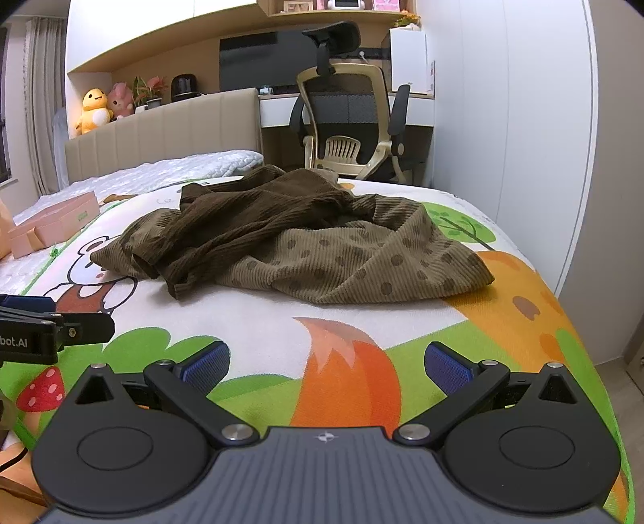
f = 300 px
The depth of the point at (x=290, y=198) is 315 millimetres.
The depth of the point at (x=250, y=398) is 159 millimetres.
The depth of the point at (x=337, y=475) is 45 millimetres.
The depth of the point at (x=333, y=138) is 1266 millimetres.
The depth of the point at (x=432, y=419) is 60 millimetres.
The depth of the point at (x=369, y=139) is 1241 millimetres.
